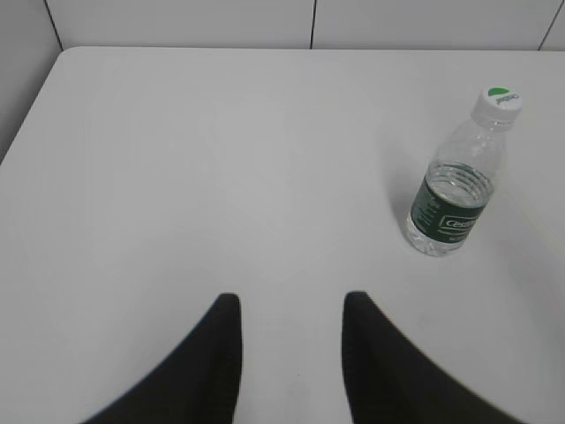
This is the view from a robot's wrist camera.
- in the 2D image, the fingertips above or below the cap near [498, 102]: below
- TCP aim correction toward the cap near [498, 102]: right 16 cm and up 2 cm
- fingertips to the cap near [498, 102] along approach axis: 25 cm
